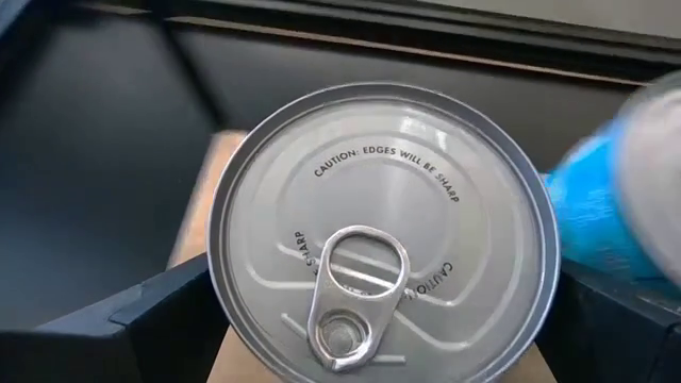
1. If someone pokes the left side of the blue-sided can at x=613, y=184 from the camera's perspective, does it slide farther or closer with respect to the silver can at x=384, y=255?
Farther
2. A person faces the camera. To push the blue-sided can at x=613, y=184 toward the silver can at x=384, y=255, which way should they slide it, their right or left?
Right
